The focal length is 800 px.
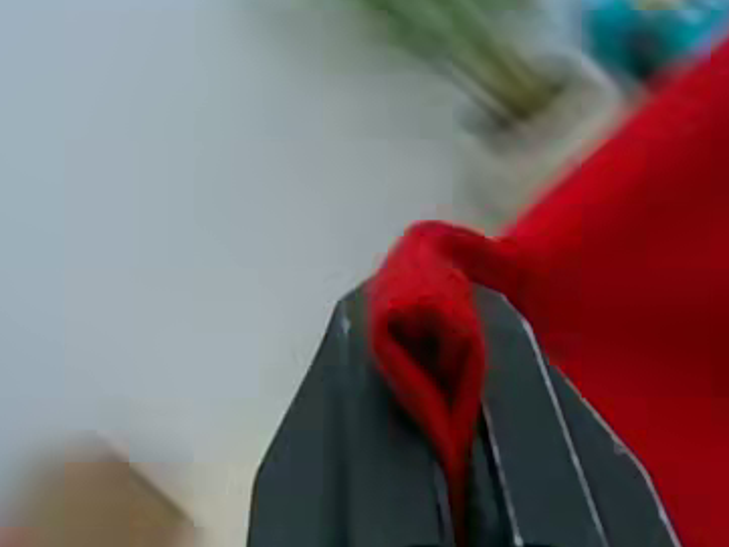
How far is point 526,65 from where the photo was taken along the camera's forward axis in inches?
18.07

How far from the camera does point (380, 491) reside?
62 mm

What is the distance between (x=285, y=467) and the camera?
0.067m

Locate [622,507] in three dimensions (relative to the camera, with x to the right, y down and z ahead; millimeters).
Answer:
(20, 18, 64)

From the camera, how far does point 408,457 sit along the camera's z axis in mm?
65

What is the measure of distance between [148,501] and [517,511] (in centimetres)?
49.4

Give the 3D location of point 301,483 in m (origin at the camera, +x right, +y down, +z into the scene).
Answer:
(-0.005, 0.017, 0.065)

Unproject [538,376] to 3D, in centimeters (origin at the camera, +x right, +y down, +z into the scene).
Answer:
(1.5, 0.9, 7.3)

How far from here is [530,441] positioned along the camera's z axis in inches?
2.63

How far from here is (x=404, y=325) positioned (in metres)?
0.073

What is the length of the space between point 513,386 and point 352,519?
2.0 cm

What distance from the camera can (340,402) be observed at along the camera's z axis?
0.069 meters

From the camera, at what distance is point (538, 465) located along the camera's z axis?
0.065 metres

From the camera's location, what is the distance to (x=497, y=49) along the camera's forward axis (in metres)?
0.452
